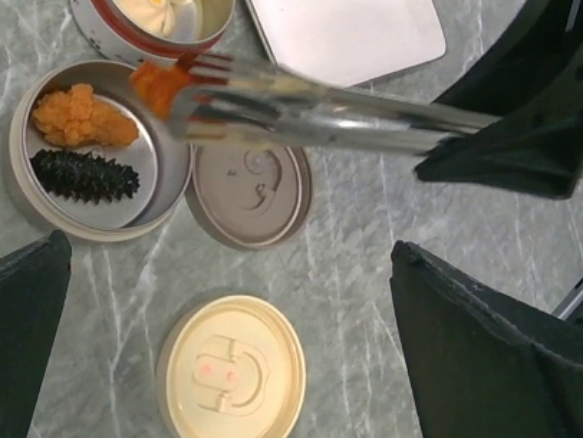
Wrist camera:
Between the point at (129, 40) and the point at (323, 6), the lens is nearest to the point at (129, 40).
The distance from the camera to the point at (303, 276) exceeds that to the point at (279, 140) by 8 in.
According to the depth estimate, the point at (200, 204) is 16 in from the camera.
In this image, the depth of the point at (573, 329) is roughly 4 in.
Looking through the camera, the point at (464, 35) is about 27 in away.
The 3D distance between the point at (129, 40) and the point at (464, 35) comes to 19 in.
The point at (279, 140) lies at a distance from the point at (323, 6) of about 12 in.
